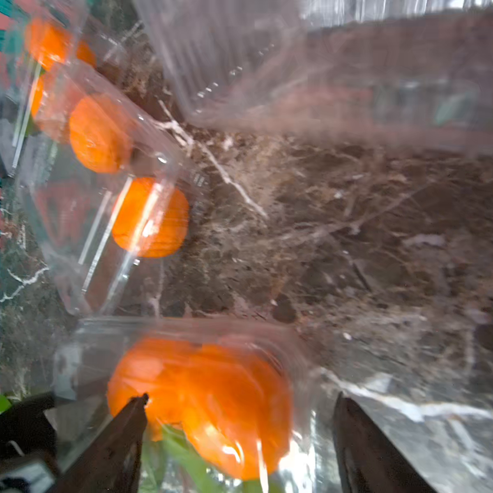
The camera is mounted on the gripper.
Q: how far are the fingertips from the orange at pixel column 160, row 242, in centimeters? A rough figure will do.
approx. 12 cm
